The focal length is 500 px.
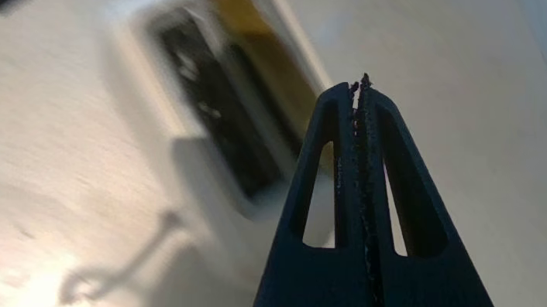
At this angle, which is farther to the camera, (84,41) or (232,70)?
(84,41)

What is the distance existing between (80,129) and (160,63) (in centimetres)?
17.2

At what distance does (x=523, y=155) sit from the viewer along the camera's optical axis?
57.5 cm

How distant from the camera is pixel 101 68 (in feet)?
1.52

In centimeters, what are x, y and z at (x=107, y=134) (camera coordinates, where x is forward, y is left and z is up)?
(45.9, 14.8, 1.7)

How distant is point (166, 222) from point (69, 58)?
0.17 metres

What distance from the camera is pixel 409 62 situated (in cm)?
55.5

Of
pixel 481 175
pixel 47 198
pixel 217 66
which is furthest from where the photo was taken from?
pixel 481 175

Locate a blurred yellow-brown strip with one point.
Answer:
(265,55)

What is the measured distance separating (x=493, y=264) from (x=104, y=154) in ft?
1.36

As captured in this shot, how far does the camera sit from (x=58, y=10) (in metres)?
0.45

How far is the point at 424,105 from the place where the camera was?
550 mm

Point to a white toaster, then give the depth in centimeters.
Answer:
(141,12), 31.4 centimeters

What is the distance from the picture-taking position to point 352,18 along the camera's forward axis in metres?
0.54

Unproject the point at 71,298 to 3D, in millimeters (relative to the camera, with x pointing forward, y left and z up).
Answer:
(429, 165, -119)

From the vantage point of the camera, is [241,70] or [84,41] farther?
[84,41]

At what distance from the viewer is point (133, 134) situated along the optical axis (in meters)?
0.47

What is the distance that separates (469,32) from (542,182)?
0.651ft

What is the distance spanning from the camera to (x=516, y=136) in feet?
1.89
